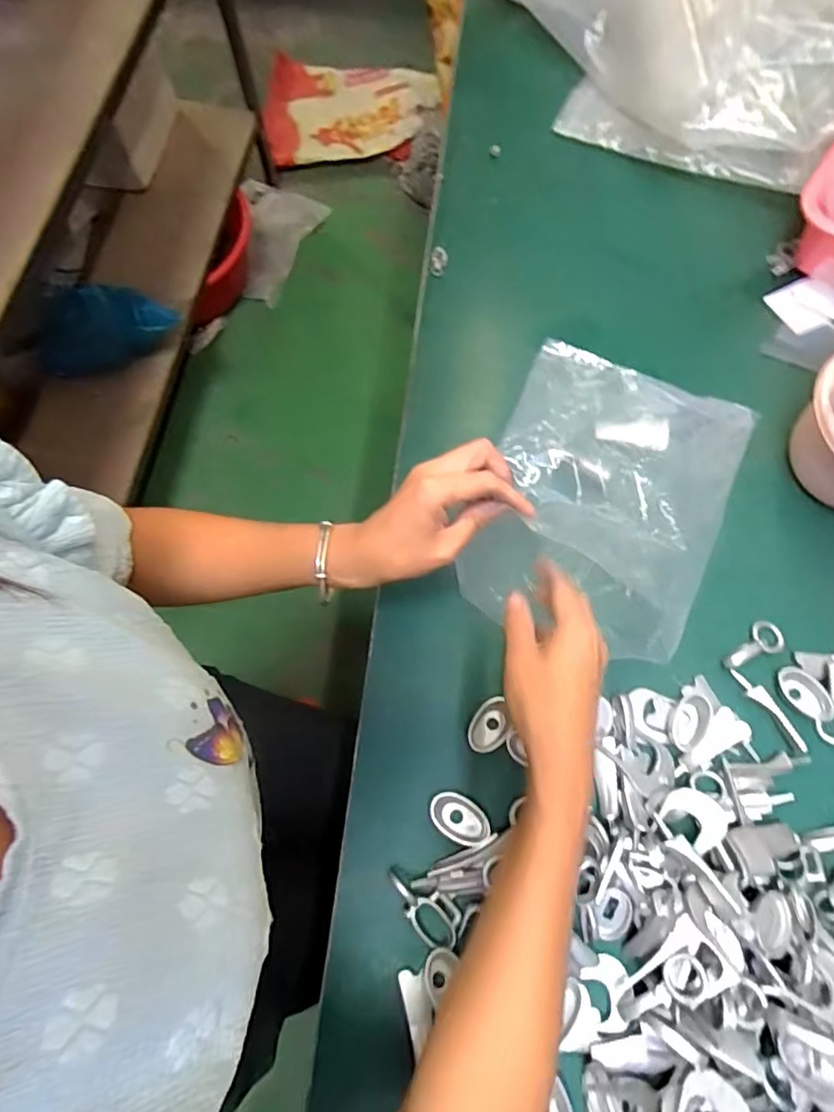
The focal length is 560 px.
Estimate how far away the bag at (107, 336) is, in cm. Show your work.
Edges: (38, 335), (180, 320)
Actual size ≈ 28.9 cm
Size in pixels = √((180 − 38)² + (335 − 320)²) = 143 px
Distance = focal length × actual size ÷ size in pixels = 560 × 28.9 ÷ 143 = 113.2 cm
